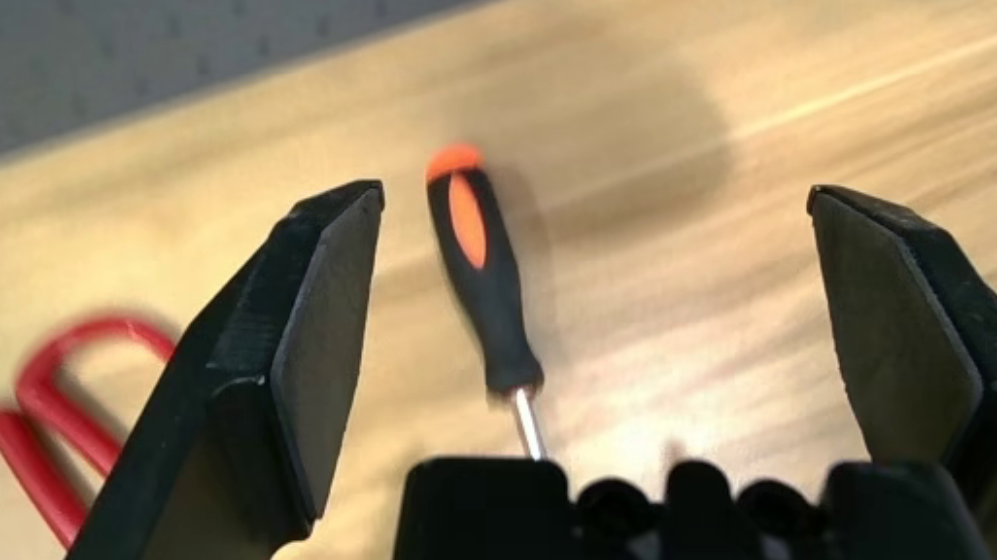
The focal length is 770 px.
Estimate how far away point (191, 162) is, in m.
0.294
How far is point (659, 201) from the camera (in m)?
0.272
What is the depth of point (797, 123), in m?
0.283
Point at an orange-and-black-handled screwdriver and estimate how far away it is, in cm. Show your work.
Location: (477, 253)
Endpoints: (465, 312), (520, 294)
Apparent size = √((520 − 465)² + (312 − 294)²) = 58 px
Real size ≈ 1.9 cm
Distance from the camera = focal length × real size ÷ apparent size = 770 × 1.9 ÷ 58 = 25.2 cm
